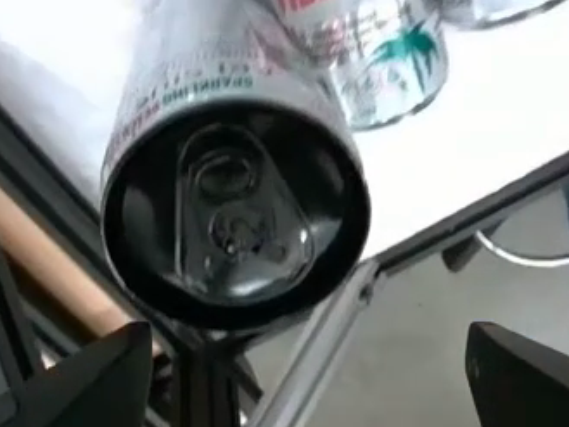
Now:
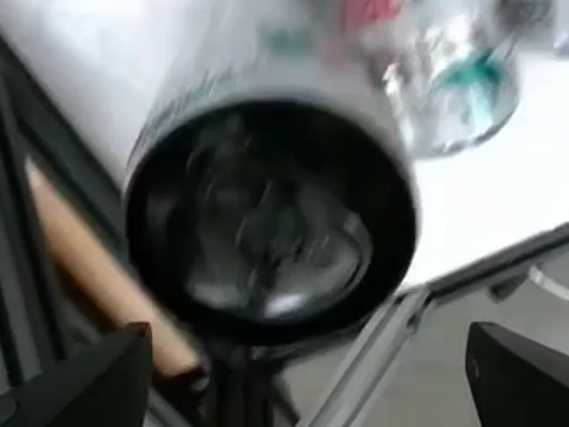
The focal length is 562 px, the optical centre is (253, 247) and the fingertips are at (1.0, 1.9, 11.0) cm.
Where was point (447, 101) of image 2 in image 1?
[384, 73]
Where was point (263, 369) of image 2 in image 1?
[225, 350]
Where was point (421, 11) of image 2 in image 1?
out of view
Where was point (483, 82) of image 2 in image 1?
[415, 53]
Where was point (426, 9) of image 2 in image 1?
out of view
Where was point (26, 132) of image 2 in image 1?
out of view
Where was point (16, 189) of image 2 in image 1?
out of view
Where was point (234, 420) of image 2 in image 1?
[199, 402]
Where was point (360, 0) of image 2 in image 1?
out of view
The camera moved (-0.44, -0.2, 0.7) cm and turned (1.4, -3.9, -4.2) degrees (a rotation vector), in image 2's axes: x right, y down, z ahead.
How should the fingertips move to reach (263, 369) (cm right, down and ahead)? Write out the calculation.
In image 1: (225, 350)
Lens distortion: small
With the camera's turn undone = (225, 350) rotated by (-1.4, 3.9, 4.2) degrees = (255, 363)
Disparity in x = 255 - 263 = -8 px, too small to triangulate
Depth: about 33.3 cm
Right of the camera = (x - centre x) * depth / focal length = (263 - 253) * 33.3 / 562 = 0.6 cm
Down from the camera = (y - centre y) * depth / focal length = (369 - 247) * 33.3 / 562 = 7.2 cm
Offset = (right, down, depth) - fingertips = (0.6, 7.2, 33.3) - (1.0, 1.9, 11.0) = (-0.4, 5.3, 22.3) cm
Between the fingers? no
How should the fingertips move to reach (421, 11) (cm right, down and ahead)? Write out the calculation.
In image 1: out of view, so can't triangulate
Depth: about 18.0 cm
Right of the camera = (x - centre x) * depth / focal length = (421 - 253) * 18.0 / 562 = 5.4 cm
Down from the camera = (y - centre y) * depth / focal length = (11 - 247) * 18.0 / 562 = -7.6 cm
Offset = (right, down, depth) - fingertips = (5.4, -7.6, 18.0) - (1.0, 1.9, 11.0) = (4.4, -9.5, 7.0) cm
Between the fingers? no
